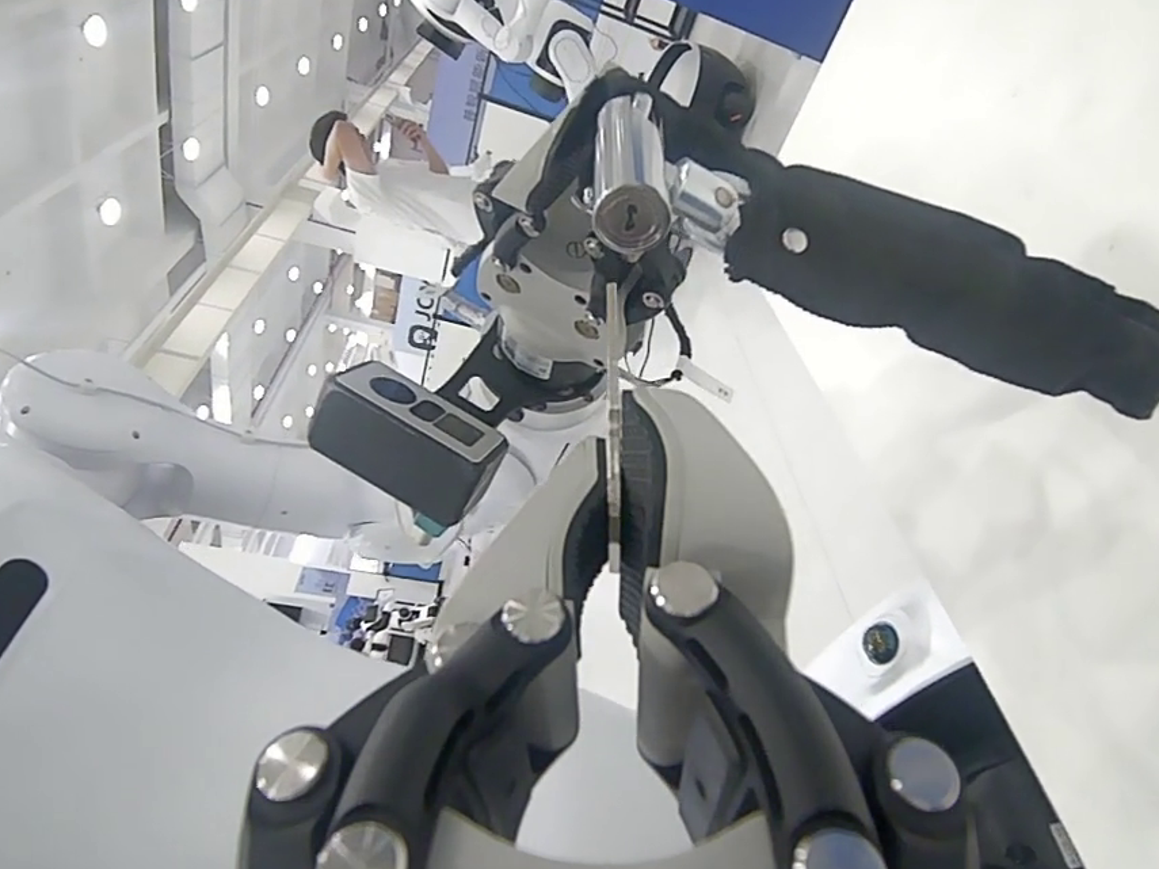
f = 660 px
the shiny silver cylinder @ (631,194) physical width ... 1.9 cm.
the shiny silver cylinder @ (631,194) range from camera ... 16.6 cm.
